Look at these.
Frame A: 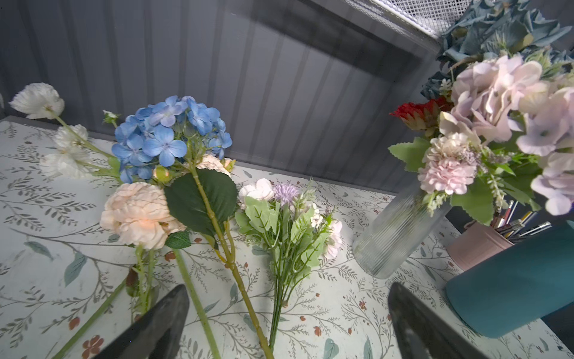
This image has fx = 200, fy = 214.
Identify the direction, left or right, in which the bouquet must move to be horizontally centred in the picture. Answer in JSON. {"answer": "left"}
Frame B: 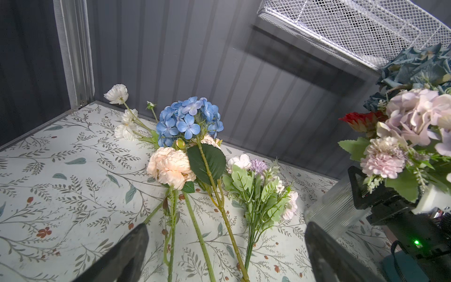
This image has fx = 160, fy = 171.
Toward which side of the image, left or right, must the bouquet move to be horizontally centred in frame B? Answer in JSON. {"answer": "left"}
